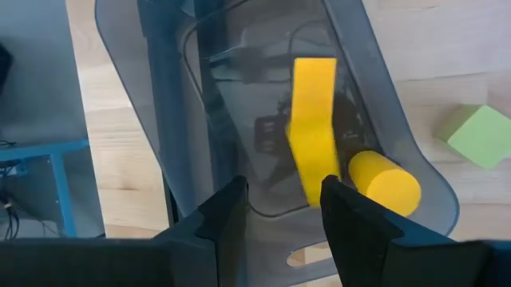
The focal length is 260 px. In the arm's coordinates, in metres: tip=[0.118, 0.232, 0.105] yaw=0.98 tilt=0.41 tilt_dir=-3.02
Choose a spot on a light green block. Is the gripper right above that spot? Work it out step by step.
Light green block: at (474, 131)
Where the gripper would land: (307, 163)
Gap right in the picture ≈ 0.106 m
Gap up in the picture ≈ 0.027 m
Picture right, in the arm's axes = (cos(yaw), sin(yaw)) = (cos(0.98), sin(0.98)) = (0.557, 0.830)
Picture up, in the arm's axes = (-sin(yaw), cos(yaw)) = (-0.830, 0.557)
Move = gap right × picture right + gap up × picture up = 0.106 × (0.557, 0.830) + 0.027 × (-0.830, 0.557) = (0.037, 0.103) m
New position = tip + move = (0.118, 0.232) + (0.037, 0.103) = (0.155, 0.335) m
Length of the move = √(0.037² + 0.103²) = 0.109 m
Lined up (within 0.02 m)? 0.109 ≥ 0.02, so no
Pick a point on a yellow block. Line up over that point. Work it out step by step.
Yellow block: at (384, 182)
Where the gripper would land: (307, 163)
Gap right in the picture ≈ 0.049 m
Gap up in the picture ≈ -0.002 m
Picture right, in the arm's axes = (cos(yaw), sin(yaw)) = (cos(0.98), sin(0.98)) = (0.557, 0.830)
Picture up, in the arm's axes = (-sin(yaw), cos(yaw)) = (-0.830, 0.557)
Move = gap right × picture right + gap up × picture up = 0.049 × (0.557, 0.830) + (-0.002) × (-0.830, 0.557) = (0.029, 0.040) m
New position = tip + move = (0.118, 0.232) + (0.029, 0.040) = (0.147, 0.272) m
Length of the move = √(0.029² + 0.040²) = 0.049 m
Lined up before moving (within 0.02 m)? 0.049 ≥ 0.02, so no
